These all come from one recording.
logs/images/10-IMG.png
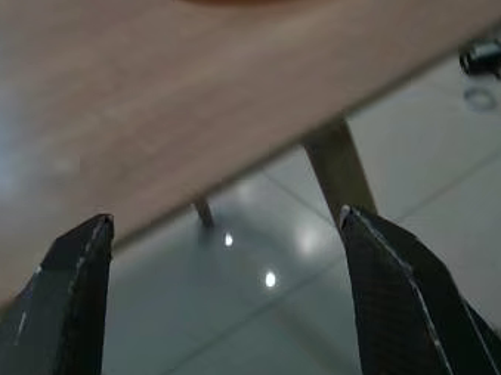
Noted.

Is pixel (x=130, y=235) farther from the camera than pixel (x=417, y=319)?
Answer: Yes.
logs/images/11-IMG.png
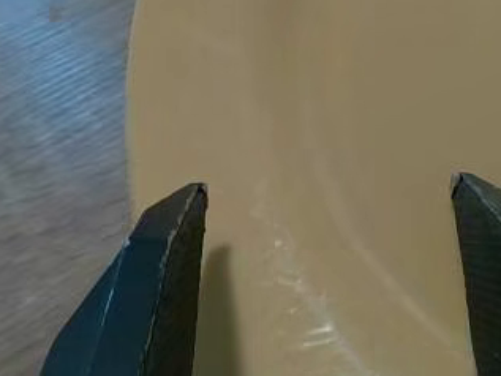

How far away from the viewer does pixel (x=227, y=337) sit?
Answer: 11.0 cm.
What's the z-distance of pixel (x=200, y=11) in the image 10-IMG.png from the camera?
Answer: 50.5 cm.
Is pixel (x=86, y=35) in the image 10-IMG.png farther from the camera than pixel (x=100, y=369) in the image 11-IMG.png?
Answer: Yes.
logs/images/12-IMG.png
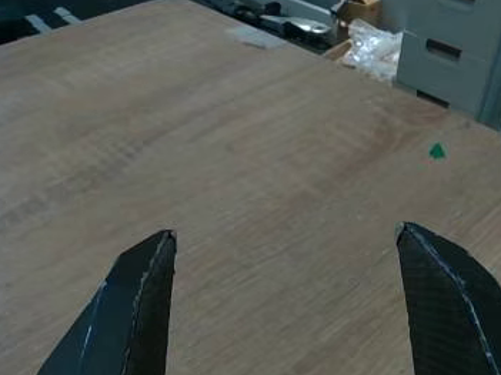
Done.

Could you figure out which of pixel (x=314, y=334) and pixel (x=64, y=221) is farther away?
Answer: Pixel (x=64, y=221).
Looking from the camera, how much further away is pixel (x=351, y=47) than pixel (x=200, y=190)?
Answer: 155.0 cm.
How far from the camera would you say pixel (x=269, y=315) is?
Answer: 26.8 cm.
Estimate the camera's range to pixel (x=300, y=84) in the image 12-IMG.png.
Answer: 44.1 cm.
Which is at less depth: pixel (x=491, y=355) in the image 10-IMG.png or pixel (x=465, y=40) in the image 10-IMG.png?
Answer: Pixel (x=491, y=355) in the image 10-IMG.png.
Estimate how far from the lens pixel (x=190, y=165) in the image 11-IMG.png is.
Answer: 12.2 cm.
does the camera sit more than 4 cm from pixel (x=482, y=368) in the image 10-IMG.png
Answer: Yes.
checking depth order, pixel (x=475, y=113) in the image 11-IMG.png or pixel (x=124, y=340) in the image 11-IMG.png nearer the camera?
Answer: Pixel (x=124, y=340) in the image 11-IMG.png.
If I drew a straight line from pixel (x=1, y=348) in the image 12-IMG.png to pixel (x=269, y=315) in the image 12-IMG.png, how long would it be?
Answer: 11.9 cm.
